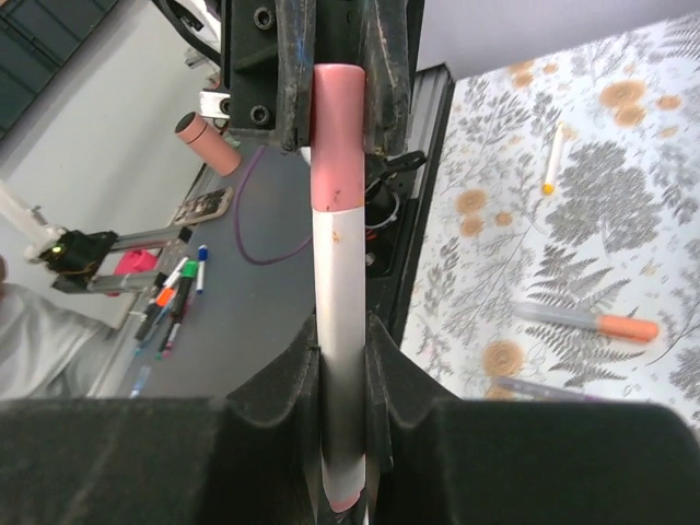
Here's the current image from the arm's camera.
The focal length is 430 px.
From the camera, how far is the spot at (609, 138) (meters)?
0.49
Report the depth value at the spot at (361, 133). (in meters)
0.10
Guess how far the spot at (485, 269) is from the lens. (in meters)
0.49
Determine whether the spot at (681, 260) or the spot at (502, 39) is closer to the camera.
spot at (681, 260)
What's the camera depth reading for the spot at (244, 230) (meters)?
0.79
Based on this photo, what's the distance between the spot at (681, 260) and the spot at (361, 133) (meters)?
0.42
